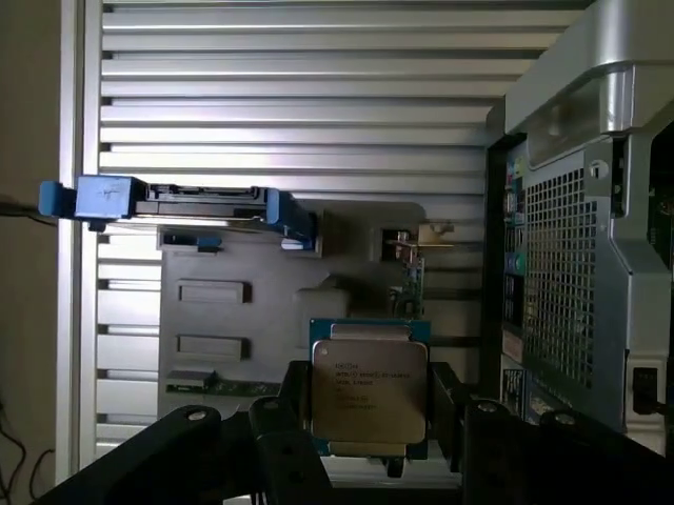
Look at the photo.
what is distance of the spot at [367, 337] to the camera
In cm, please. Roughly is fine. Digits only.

14

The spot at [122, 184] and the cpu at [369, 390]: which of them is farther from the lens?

spot at [122, 184]

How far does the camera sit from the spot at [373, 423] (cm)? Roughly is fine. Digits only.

13

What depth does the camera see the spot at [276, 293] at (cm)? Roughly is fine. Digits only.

34

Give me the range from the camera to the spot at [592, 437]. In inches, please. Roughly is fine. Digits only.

3

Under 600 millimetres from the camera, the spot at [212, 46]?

Yes.

